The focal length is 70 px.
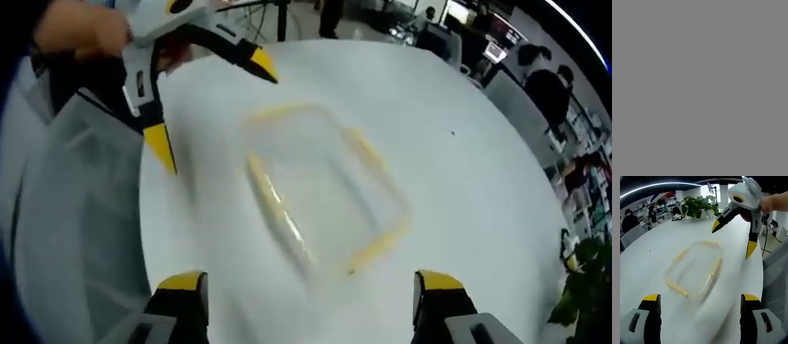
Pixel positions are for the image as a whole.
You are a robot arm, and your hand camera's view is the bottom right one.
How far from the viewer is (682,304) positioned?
0.171 m

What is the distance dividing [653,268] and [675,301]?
0.192 meters

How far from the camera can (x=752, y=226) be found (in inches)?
5.62

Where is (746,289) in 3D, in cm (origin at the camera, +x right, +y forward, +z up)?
(13.0, 18.6, -8.8)

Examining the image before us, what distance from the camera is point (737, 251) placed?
1.010 feet

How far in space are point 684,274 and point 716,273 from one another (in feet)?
0.356

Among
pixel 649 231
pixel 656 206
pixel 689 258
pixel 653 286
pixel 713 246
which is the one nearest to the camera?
pixel 653 286

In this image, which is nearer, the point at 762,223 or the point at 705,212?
the point at 762,223

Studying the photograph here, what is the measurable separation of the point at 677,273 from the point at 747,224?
768mm

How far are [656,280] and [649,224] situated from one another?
2998 millimetres

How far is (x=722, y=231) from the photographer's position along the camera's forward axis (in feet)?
1.506

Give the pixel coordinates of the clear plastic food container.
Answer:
(695,270)

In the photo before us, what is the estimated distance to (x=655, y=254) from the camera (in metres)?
0.347

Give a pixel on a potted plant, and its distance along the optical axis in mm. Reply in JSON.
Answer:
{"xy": [698, 205], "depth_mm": 533}

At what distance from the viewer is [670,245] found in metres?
0.388

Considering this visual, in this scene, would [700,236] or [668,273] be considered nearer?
[668,273]

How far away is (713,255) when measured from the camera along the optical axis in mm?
299

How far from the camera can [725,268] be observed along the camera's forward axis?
0.250 metres

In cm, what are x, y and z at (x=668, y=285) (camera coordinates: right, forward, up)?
(-11.5, 21.4, -8.3)
